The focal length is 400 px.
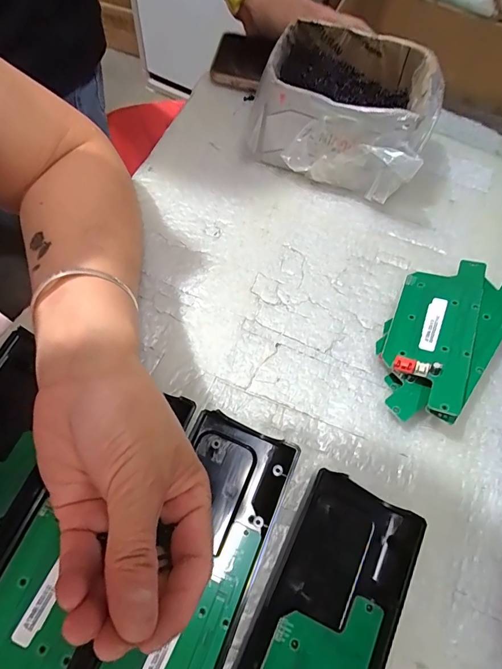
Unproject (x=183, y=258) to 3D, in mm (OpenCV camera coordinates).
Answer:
(-53, -60, 317)

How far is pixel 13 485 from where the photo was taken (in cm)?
23.6

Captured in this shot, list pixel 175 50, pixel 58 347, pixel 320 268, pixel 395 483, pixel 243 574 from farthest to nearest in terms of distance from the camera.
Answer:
pixel 175 50 > pixel 320 268 > pixel 395 483 > pixel 243 574 > pixel 58 347

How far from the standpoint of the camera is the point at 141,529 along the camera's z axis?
6.07 inches

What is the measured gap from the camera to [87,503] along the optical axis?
0.604 feet

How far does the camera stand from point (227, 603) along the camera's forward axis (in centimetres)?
22.2

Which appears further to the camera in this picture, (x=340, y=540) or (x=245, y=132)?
(x=245, y=132)

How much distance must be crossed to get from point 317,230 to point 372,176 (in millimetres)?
62

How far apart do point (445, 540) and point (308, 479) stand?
0.309 feet

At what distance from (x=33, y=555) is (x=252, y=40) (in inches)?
19.11

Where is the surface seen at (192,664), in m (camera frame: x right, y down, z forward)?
(-0.031, 0.174, 0.210)

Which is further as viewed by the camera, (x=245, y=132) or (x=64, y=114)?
(x=245, y=132)

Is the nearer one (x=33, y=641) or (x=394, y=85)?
(x=33, y=641)

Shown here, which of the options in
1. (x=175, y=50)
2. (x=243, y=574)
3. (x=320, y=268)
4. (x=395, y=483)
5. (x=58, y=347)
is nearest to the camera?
(x=58, y=347)

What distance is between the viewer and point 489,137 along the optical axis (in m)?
0.407

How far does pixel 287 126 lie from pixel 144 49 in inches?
53.80

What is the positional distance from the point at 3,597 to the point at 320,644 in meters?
0.173

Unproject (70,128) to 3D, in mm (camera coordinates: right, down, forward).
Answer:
(-123, -141, 273)

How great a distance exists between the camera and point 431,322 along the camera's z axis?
289mm

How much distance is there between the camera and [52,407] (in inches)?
7.17

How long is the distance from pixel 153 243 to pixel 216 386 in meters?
0.127

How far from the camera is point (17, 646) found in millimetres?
207

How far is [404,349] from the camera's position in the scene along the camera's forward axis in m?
0.278
